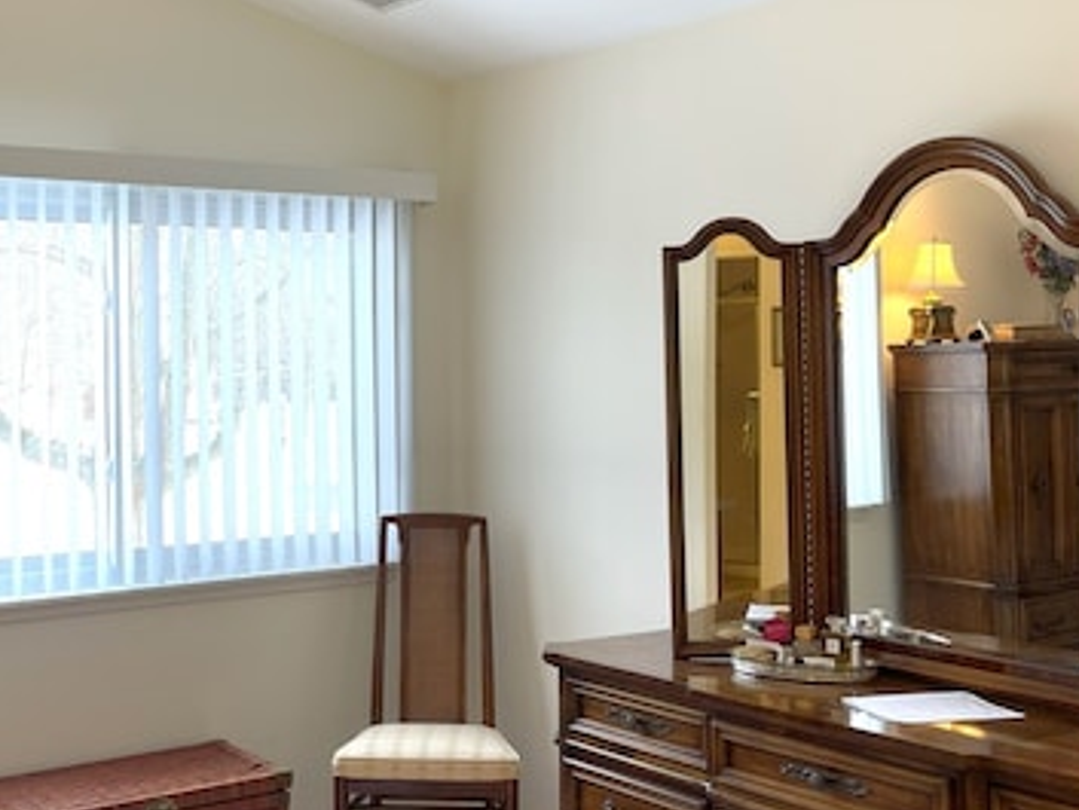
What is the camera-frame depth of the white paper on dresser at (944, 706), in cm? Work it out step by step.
Edge pixels: (851, 711), (1022, 712)
True size across the line of sight ≈ 33.1 cm
Apparent size = √((1022 − 851)² + (712 − 711)²) = 171 px
Focal length ≈ 1510 px
Distance = focal length × true size / apparent size = 1510 × 33.1 / 171 = 292.3 cm
